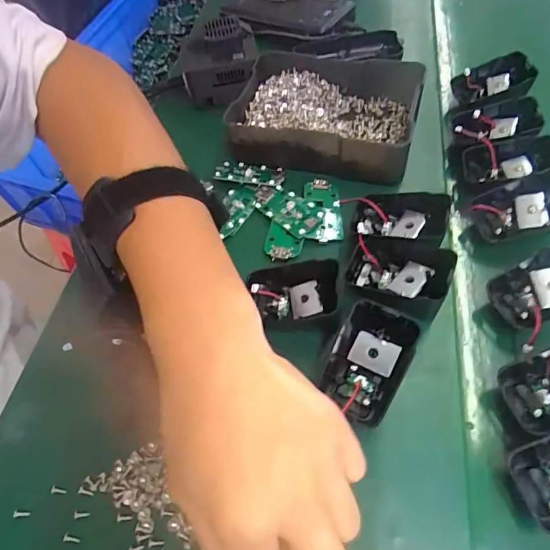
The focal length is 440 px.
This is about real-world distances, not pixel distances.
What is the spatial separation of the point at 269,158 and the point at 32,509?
1.017 feet

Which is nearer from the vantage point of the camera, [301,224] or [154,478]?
[154,478]

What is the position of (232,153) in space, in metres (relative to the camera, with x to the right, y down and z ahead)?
(-0.039, -0.113, 0.400)

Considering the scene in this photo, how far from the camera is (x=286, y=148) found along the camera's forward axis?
0.376 metres

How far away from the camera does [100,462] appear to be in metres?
0.270

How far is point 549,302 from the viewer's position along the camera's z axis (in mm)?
292

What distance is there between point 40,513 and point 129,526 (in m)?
0.056

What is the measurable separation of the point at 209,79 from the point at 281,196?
0.552 feet

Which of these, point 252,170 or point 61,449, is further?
point 252,170

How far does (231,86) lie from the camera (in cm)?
43.2

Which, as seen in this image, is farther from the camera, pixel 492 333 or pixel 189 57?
pixel 189 57

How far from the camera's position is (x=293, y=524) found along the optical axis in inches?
6.91

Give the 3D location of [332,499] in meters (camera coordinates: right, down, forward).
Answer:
(0.026, 0.099, 0.195)

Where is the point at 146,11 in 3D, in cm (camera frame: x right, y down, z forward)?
(-26.6, -54.7, 89.2)

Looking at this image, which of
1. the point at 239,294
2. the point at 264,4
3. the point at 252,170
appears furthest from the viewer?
the point at 264,4

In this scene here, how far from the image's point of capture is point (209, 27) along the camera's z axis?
438mm

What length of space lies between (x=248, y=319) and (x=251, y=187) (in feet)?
0.609

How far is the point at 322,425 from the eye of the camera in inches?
8.11

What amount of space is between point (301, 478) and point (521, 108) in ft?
1.215

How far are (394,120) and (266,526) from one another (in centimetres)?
35.4

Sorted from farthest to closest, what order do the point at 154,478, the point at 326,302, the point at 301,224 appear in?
1. the point at 301,224
2. the point at 326,302
3. the point at 154,478

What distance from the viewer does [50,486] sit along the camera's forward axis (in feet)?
0.875

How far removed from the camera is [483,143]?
36.5cm
